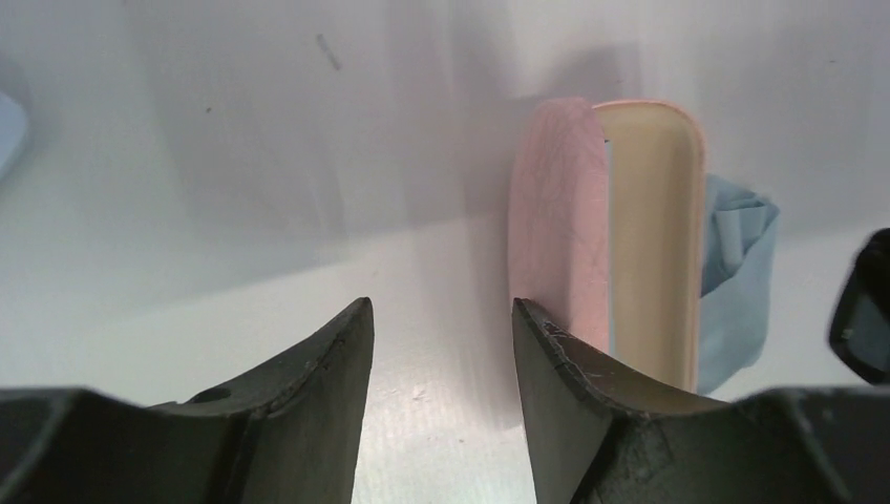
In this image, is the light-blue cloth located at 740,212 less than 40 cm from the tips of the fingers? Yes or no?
Yes
